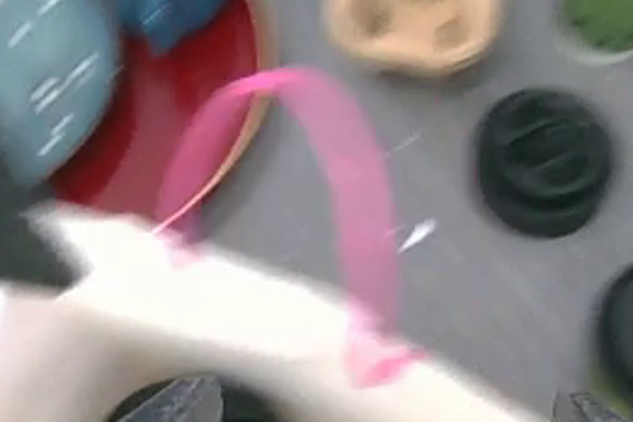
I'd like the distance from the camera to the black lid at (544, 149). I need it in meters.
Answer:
From the lens, the black lid at (544, 149) is about 0.568 meters away.
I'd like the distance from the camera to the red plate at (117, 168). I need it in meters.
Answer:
From the lens, the red plate at (117, 168) is about 0.610 meters away.
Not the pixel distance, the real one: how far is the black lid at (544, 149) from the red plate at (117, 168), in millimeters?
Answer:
The vector from the black lid at (544, 149) to the red plate at (117, 168) has a length of 271 millimeters.
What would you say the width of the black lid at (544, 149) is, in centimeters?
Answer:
The black lid at (544, 149) is approximately 7.9 centimeters in width.
